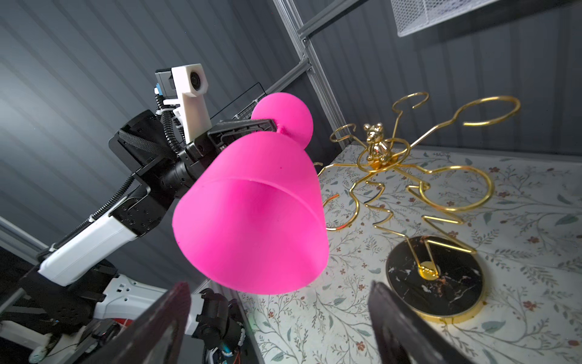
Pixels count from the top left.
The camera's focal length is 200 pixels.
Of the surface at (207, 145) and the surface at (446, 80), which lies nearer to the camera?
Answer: Measured from the camera, the closer of the surface at (207, 145) and the surface at (446, 80) is the surface at (207, 145).
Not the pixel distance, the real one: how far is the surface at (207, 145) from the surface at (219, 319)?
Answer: The 3D distance between the surface at (207, 145) and the surface at (219, 319) comes to 40.4 cm.
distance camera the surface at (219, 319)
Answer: Relative to the camera, the surface at (219, 319) sits at a depth of 46.2 cm.
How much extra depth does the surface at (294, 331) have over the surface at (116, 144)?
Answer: Along the viewing axis, the surface at (294, 331) lies beyond the surface at (116, 144) by 19.5 cm.
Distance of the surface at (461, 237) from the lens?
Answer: The range from the camera to the surface at (461, 237) is 41.8 cm.
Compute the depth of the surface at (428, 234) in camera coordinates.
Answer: The depth of the surface at (428, 234) is 45.8 cm.
